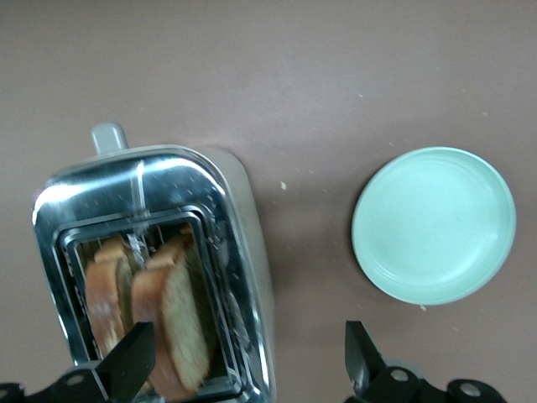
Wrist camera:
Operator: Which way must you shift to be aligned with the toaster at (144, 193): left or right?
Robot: Left, as far as I can tell.
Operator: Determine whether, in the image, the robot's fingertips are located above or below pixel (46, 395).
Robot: In the image, the robot's fingertips are above pixel (46, 395).
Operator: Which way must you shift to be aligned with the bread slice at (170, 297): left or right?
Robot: Left, as far as I can tell.
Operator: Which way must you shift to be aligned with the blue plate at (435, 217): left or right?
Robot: Right, as far as I can tell.
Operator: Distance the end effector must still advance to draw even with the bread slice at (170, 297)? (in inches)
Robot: Looks like 2.1 inches.
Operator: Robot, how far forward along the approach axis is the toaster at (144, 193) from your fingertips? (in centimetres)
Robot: 6.9 centimetres along the approach axis.
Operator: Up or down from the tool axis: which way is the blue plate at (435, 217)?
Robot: Shift up.
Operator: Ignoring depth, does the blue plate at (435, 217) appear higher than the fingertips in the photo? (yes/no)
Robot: Yes.
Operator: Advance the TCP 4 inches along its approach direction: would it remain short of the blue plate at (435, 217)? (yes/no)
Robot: yes
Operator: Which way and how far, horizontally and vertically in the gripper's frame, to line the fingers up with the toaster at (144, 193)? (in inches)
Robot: It's 3.1 inches left and 2.5 inches up.
